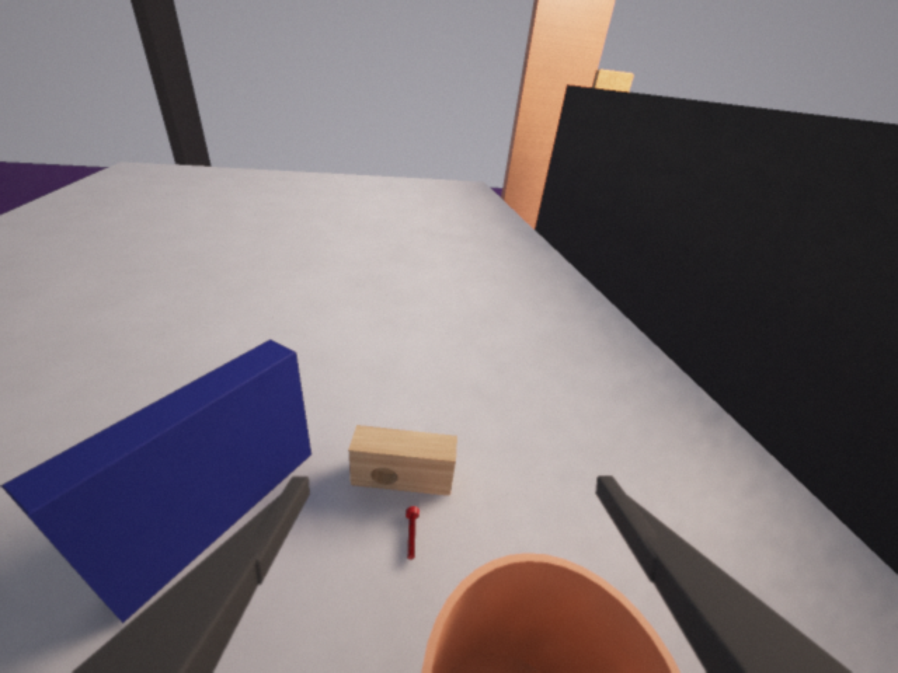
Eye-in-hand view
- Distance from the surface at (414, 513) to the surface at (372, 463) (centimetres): 4.3
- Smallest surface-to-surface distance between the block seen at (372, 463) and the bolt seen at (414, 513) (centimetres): 1.6
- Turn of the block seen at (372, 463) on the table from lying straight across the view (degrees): 3
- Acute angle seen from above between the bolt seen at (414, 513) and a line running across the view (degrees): 88
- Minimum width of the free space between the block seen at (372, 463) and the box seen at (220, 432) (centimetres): 3.5
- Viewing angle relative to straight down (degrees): 56
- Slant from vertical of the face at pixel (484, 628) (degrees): 0
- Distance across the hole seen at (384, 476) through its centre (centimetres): 1.9
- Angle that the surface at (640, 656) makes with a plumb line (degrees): 0
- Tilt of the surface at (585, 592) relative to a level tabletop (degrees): 90
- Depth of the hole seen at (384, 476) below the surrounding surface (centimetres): 0.9
